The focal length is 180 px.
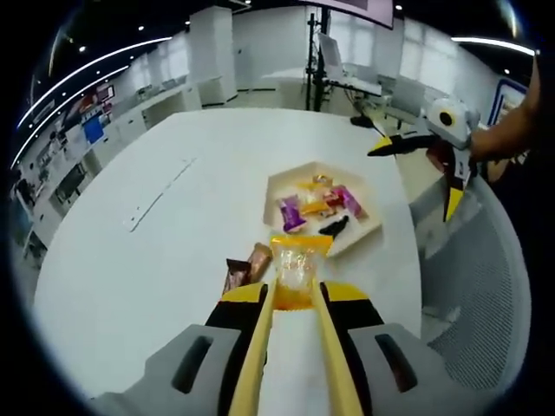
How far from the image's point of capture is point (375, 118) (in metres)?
2.64

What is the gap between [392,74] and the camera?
2851mm

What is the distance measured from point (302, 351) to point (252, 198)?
28.5 centimetres

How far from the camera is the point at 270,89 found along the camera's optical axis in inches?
157.65

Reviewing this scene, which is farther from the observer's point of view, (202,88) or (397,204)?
(202,88)

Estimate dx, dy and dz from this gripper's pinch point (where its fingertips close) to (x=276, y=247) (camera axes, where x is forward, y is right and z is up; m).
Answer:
(0.026, -0.010, 0.016)

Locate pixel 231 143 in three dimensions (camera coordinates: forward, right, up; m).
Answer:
(0.530, -0.183, 0.194)

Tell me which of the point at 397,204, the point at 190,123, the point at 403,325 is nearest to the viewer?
the point at 403,325

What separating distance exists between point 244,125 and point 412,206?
24.19 inches

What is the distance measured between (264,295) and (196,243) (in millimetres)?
252

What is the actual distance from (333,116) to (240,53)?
448.7 cm

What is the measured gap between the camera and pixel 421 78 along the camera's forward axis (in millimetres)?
2622

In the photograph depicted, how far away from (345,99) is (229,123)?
2022mm

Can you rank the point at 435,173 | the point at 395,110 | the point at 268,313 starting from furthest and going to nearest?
the point at 395,110 → the point at 435,173 → the point at 268,313

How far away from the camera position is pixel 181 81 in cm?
314.4

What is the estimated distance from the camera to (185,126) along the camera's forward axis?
689 mm

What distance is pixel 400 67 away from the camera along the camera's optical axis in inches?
104.96

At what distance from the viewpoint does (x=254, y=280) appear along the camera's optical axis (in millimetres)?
241

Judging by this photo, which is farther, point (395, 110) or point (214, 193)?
point (395, 110)

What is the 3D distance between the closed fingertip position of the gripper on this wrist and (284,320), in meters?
0.13

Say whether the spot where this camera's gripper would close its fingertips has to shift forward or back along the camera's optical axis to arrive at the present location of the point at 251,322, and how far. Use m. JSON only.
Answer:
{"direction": "back", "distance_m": 0.058}

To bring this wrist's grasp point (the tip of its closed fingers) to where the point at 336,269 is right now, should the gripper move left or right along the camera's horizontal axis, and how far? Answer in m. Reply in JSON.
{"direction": "right", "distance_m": 0.072}

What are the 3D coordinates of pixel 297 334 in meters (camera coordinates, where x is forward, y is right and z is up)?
(0.194, 0.008, -0.166)

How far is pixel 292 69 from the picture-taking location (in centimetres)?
243.9

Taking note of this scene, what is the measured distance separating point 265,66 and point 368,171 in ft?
14.95

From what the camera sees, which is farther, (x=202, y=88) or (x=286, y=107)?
(x=202, y=88)

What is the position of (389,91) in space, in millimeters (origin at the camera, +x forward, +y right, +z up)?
(3035, 2186, 2520)
